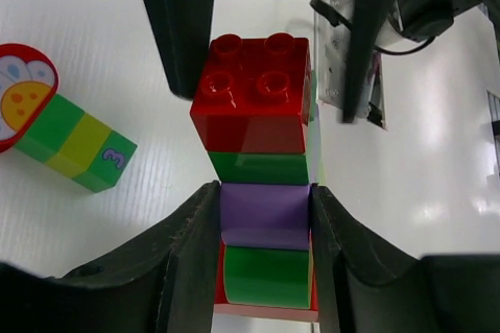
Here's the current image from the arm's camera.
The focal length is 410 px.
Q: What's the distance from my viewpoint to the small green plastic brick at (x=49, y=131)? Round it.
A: 23 centimetres.
